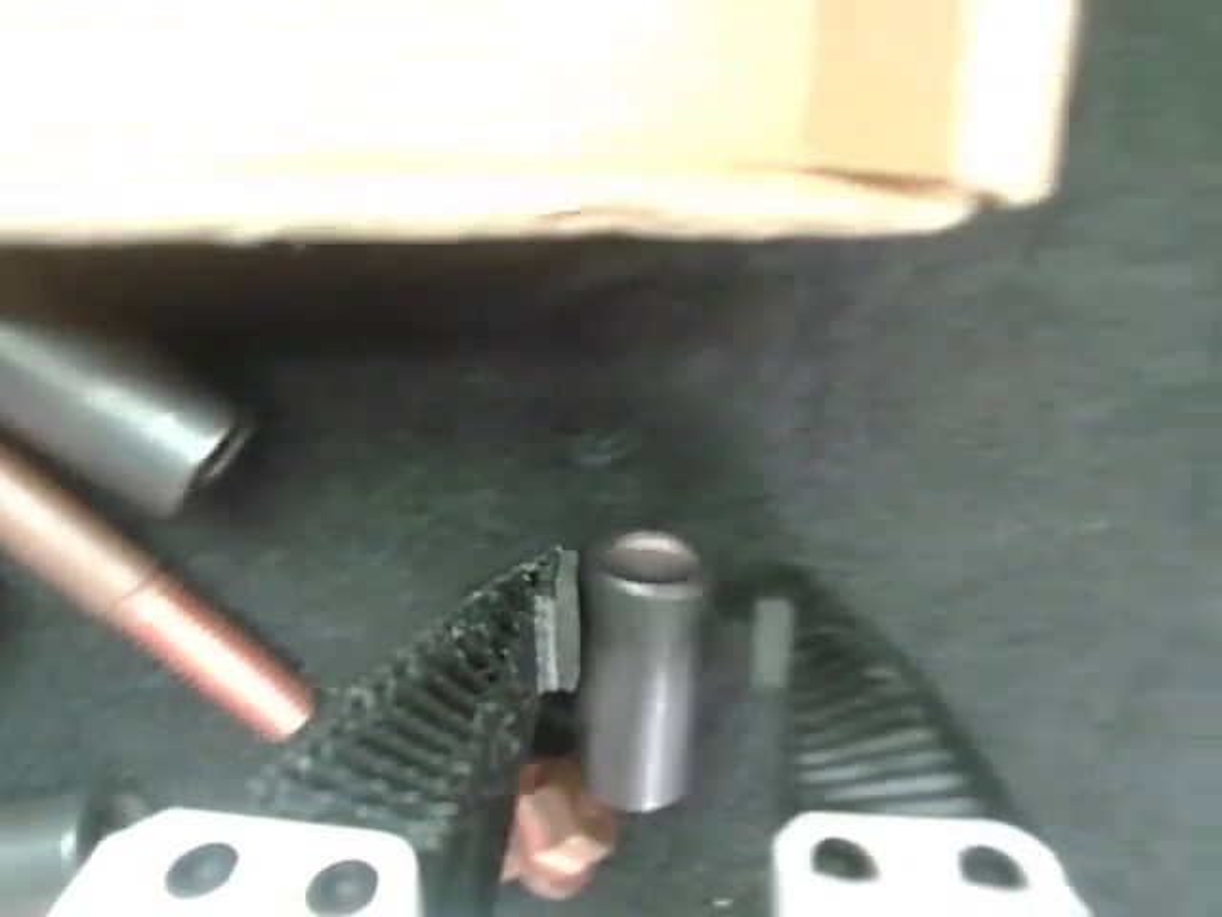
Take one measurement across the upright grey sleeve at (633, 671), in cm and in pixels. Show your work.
Physical size ~ 1.5 cm
Endpoints: (584, 670), (696, 673)
Size in the image = sqrt((696 - 584)**2 + (673 - 670)**2) = 112 px
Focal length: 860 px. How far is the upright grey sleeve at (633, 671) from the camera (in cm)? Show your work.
Depth = focal length * physical size / size in the image = 860 * 1.5 / 112 = 11.5 cm
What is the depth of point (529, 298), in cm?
10.9
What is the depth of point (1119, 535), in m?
0.11
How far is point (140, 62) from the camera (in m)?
0.10
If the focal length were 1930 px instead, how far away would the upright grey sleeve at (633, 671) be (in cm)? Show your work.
Depth = focal length * physical size / size in the image = 1930 * 1.5 / 112 = 25.8 cm
